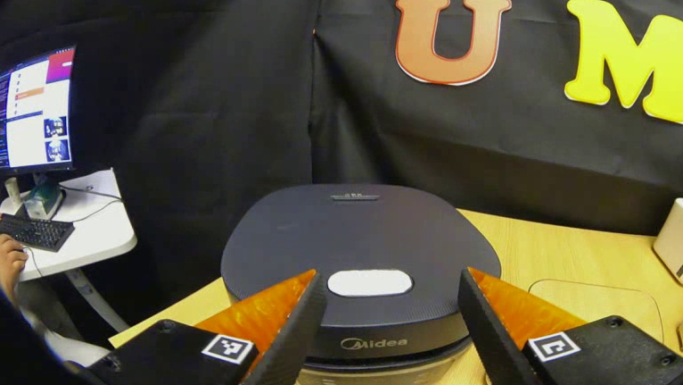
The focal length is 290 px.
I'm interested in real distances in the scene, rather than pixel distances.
Now find how far point (560, 186) is from point (319, 138). Tell me briefly. Answer: It comes to 72.1 centimetres.
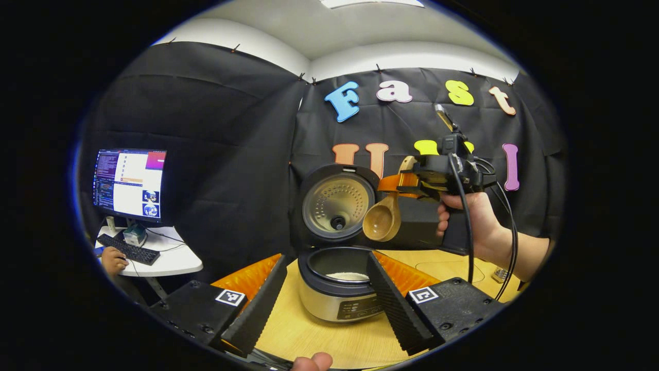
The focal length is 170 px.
Now find how far point (323, 128) is from point (303, 111). Tell me briefly. Answer: It comes to 23.8 centimetres.
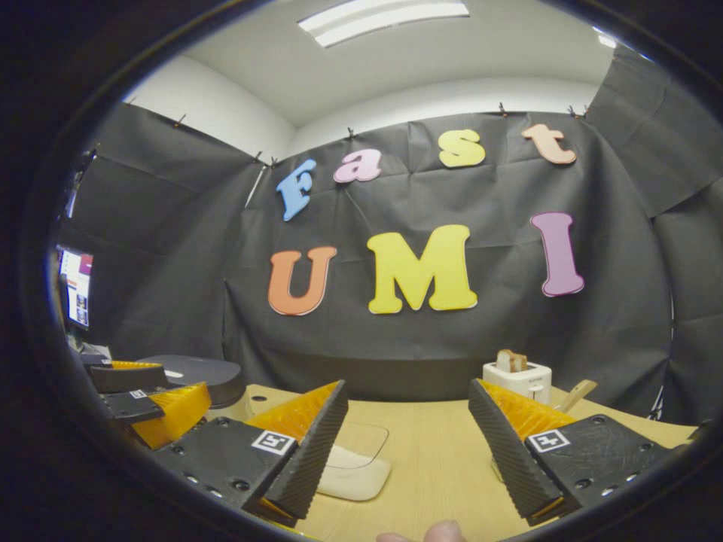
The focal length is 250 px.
Now find how far point (587, 317) is from point (422, 122). Tell me briefly. Answer: It comes to 122.7 centimetres.
